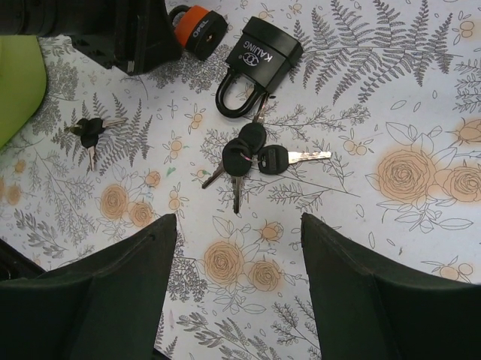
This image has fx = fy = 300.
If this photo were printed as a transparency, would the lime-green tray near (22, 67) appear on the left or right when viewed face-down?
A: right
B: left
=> A
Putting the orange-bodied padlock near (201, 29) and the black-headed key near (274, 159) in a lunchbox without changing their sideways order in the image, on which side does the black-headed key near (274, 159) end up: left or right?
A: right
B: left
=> A
